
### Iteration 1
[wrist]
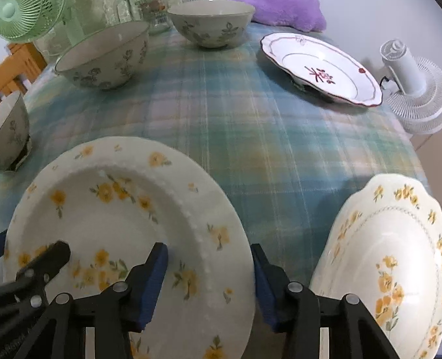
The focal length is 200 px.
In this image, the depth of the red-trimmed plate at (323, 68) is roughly 24.1 cm.
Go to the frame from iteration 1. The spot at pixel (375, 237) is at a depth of 12.6 cm.
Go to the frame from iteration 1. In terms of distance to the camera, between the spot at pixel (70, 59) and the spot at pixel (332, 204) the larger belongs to the spot at pixel (70, 59).

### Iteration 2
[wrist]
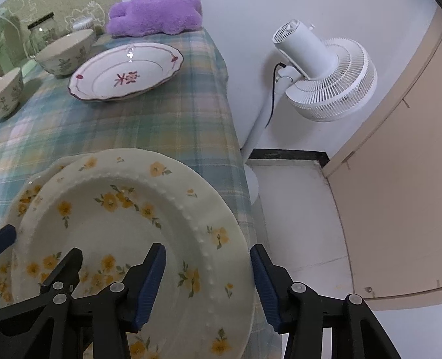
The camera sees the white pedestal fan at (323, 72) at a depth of 40.4 cm.
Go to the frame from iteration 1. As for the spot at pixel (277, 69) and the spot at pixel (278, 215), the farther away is the spot at pixel (277, 69).
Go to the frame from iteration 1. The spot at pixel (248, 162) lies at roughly 16.5 cm from the camera.

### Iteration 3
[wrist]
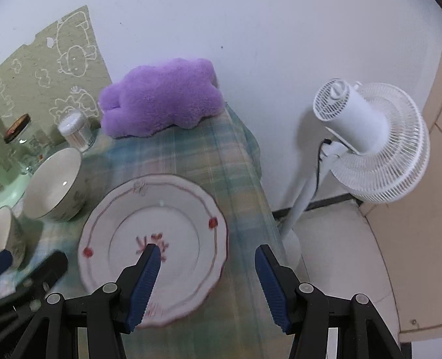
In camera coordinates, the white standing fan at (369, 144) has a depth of 32.2 cm.
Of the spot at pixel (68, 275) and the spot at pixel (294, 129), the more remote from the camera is the spot at pixel (294, 129).

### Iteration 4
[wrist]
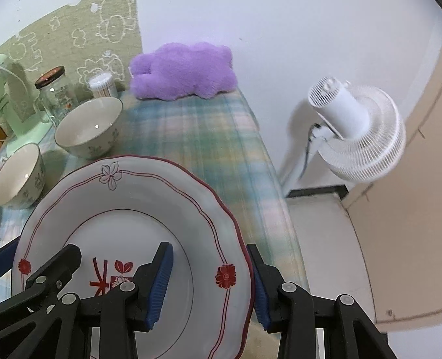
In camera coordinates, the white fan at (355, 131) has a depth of 40.9 cm.
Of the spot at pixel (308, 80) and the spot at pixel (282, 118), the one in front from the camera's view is the spot at pixel (308, 80).
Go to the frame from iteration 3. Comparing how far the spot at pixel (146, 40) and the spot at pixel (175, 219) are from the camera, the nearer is the spot at pixel (175, 219).

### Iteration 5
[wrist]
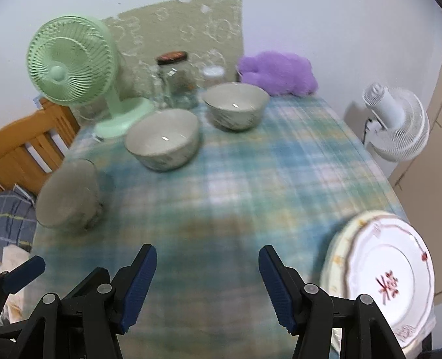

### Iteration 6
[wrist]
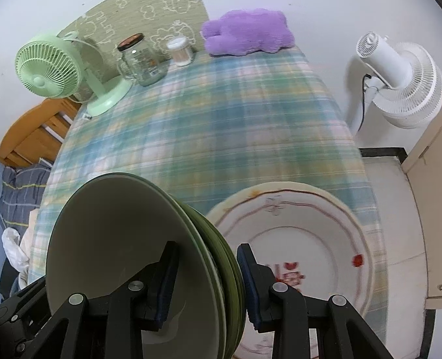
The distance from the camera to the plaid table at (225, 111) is 35.1 cm.
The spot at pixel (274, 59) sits 41.0 cm from the camera.
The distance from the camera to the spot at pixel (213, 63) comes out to 45.1 cm.
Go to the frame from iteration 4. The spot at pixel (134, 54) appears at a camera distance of 37.6 cm.
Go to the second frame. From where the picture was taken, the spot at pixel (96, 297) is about 6.0 cm away.
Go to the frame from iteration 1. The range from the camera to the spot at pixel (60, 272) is 11.0 cm.
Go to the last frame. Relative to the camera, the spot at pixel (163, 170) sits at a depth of 31.8 cm.
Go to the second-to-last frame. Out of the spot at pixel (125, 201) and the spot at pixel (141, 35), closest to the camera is the spot at pixel (125, 201).
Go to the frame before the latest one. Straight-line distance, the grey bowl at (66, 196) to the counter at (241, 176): 29.7 cm.
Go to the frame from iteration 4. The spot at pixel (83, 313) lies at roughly 5.3 cm from the camera.
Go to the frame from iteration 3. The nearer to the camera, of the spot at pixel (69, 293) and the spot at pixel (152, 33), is the spot at pixel (69, 293).
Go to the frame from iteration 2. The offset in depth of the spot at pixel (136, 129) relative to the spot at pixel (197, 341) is 13.7 cm.
